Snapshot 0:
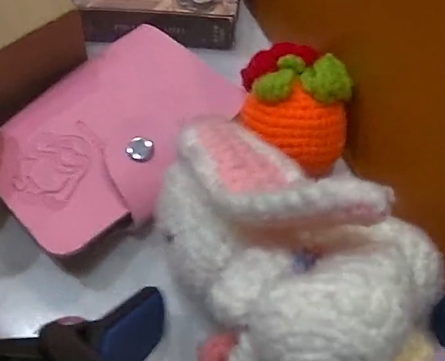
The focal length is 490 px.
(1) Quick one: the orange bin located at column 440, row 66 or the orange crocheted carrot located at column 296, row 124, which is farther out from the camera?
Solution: orange crocheted carrot
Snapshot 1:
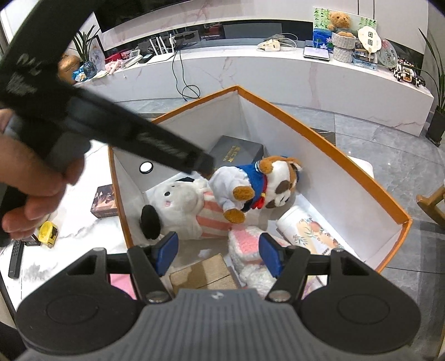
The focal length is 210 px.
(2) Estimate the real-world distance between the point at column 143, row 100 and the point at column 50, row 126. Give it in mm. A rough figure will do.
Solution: 1684
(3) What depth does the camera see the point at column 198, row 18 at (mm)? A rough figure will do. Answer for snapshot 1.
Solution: 1065
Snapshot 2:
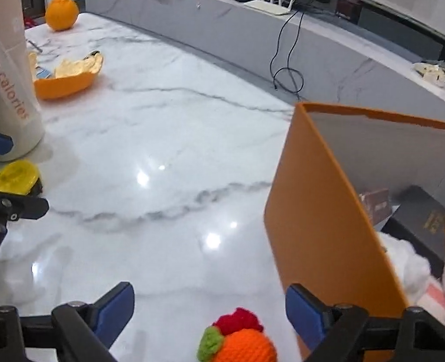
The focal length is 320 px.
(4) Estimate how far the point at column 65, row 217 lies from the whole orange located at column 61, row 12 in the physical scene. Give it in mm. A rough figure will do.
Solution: 591
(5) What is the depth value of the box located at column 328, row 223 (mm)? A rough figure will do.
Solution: 172
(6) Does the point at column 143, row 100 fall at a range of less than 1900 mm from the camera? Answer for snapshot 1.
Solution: yes
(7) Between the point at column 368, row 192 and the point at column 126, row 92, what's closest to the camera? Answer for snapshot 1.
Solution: point at column 368, row 192
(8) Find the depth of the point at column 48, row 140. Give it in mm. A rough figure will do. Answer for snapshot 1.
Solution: 91
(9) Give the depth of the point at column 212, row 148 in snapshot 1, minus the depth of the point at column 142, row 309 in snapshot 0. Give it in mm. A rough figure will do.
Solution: 233
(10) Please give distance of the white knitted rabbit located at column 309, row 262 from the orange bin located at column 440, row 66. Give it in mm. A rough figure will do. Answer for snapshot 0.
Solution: 66
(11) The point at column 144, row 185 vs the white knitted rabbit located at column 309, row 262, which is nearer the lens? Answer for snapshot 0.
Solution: white knitted rabbit located at column 309, row 262
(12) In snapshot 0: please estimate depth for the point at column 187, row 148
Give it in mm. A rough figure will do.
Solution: 131
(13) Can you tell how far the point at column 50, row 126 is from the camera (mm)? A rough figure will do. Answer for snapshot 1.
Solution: 87
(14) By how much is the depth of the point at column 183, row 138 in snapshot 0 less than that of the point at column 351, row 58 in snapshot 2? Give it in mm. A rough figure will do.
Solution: 974
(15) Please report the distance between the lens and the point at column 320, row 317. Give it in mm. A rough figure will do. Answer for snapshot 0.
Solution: 91
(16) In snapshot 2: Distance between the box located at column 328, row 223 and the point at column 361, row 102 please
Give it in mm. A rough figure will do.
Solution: 1154
